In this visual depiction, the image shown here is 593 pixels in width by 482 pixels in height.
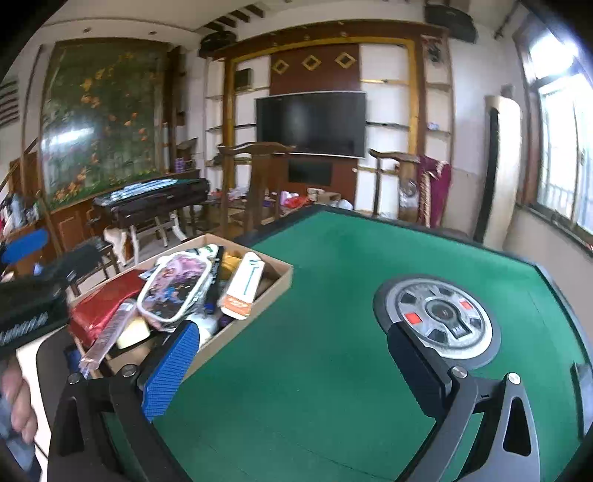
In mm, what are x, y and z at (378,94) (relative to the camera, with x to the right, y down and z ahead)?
(840, -1589, 1702)

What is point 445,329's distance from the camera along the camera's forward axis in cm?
25.9

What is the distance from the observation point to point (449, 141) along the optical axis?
5.100ft

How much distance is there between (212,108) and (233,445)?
3.356m

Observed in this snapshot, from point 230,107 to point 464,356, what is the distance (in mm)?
3141

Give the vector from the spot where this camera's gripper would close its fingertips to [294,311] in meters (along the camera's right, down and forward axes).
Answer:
(0.002, 0.040, 0.183)

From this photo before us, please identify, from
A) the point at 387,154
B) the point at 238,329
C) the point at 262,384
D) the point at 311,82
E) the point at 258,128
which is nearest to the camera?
the point at 262,384

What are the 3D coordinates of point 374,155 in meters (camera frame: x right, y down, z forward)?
(0.428, -0.529, 1.060)

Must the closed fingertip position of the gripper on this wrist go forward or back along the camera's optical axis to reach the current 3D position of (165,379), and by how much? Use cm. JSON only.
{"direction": "back", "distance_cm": 6.1}

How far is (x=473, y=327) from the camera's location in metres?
0.252

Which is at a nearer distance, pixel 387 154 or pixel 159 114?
pixel 387 154

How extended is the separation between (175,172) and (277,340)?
338.7 centimetres

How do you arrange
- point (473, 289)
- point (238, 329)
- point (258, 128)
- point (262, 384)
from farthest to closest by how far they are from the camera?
point (258, 128), point (473, 289), point (238, 329), point (262, 384)

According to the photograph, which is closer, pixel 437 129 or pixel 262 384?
pixel 262 384

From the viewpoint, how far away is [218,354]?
237 millimetres

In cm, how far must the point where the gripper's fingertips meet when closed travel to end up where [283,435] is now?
12.3

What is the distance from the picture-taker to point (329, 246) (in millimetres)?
514

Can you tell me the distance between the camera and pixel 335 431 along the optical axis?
15.6 centimetres

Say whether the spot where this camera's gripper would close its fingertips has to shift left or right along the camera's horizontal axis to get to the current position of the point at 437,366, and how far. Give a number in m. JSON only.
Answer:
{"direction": "right", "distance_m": 0.052}

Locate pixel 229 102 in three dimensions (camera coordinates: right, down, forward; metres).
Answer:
(-0.808, -1.963, 2.344)

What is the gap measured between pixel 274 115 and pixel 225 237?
187.6 cm

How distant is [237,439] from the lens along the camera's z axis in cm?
14.7

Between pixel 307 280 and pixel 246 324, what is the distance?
0.470 ft

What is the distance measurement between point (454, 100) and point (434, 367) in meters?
2.341

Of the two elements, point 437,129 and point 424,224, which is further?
point 437,129

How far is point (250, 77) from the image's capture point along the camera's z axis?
2.146 m

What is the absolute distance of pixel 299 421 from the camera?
0.167 m
